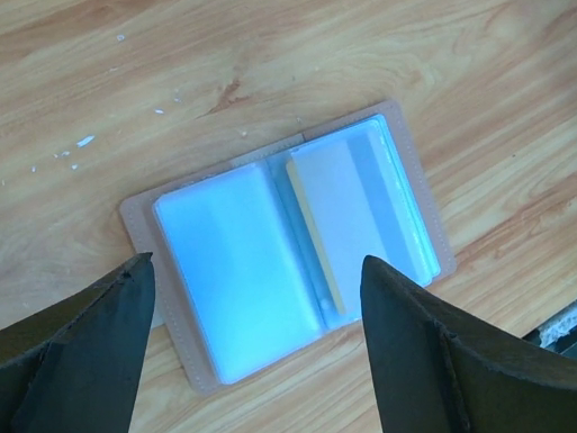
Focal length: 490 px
<question>How far into the scene is pixel (550, 69), counting from the camera? No need to be exact. Don't use digits.</question>
<answer>thirty-one centimetres</answer>
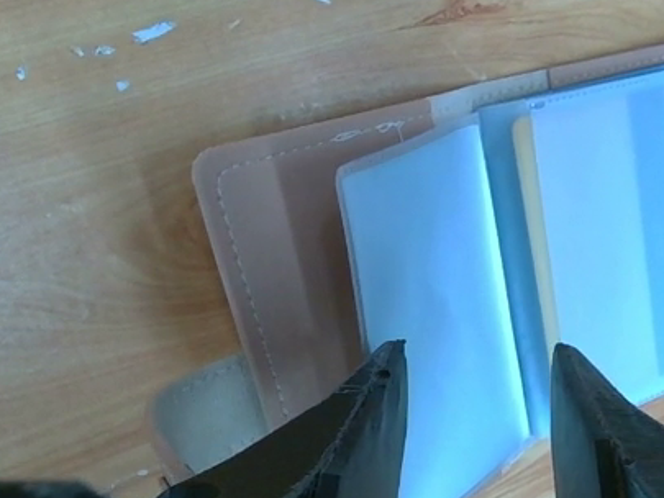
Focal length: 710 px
<question>How far into the scene is pixel (153, 138), counting from the camera? No need to be exact. Don't use digits.</question>
<answer>seventeen centimetres</answer>
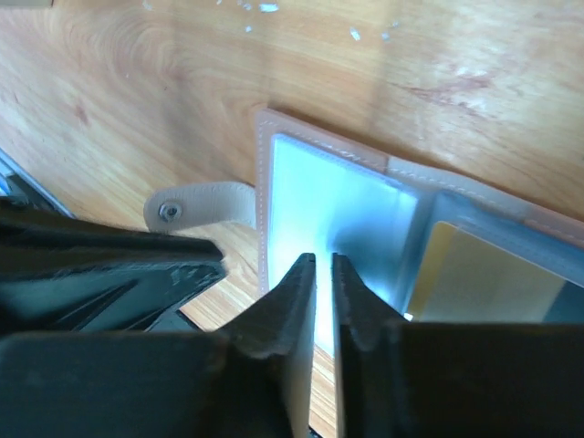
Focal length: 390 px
<question>How far into the scene is pixel (555, 39), counting from the camera? No need to be exact. Don't use digits.</question>
<answer>nine centimetres</answer>
